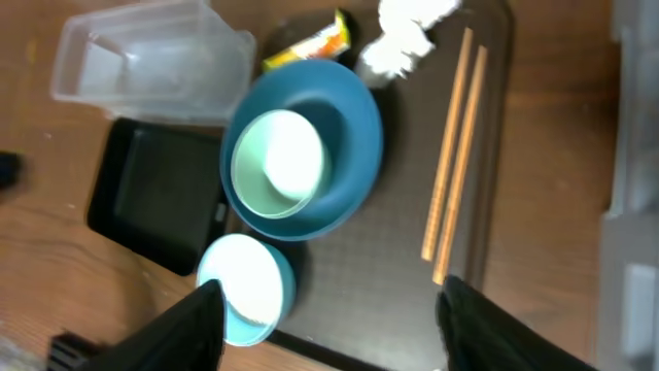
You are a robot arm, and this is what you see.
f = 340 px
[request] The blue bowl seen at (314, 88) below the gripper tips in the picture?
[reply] No.
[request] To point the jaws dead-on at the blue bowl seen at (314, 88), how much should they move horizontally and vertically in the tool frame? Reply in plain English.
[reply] To point right at the blue bowl seen at (314, 88), I need to shift 0.016 metres to the left and 0.011 metres up.
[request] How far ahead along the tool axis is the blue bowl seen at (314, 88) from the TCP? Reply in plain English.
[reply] The along-axis distance from the fingertips to the blue bowl seen at (314, 88) works out to 0.331 metres.
